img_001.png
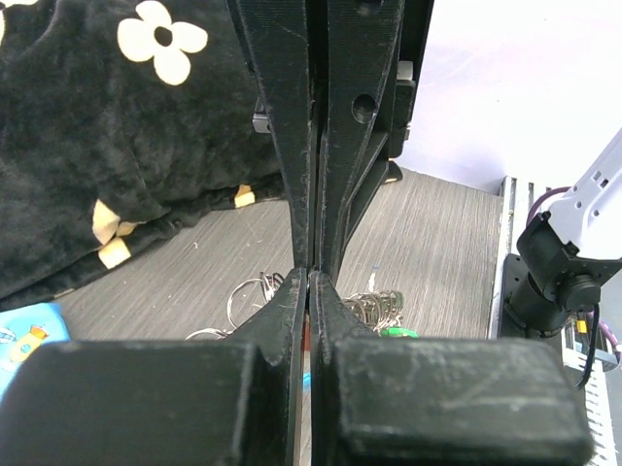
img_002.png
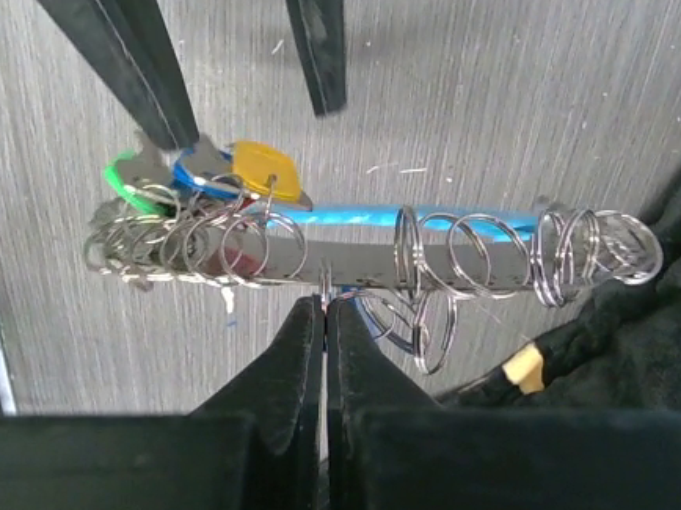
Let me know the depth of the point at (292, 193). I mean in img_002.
The camera is 17.0 centimeters from the point at (292, 193).

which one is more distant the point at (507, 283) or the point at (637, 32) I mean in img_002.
the point at (637, 32)

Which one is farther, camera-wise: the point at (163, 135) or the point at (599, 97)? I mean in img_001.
The more distant is the point at (599, 97).

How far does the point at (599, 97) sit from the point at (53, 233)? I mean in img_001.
I get 76.8 centimeters.

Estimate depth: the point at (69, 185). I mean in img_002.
Close to 36.4 centimeters.

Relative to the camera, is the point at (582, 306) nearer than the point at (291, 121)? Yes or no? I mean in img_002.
no

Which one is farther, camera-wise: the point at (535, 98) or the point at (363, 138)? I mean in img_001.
The point at (535, 98) is the farther one.

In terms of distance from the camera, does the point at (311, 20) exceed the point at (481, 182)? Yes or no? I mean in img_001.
no

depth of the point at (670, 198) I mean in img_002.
42.6 centimeters.

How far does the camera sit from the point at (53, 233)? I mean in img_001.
42.5 centimeters from the camera.

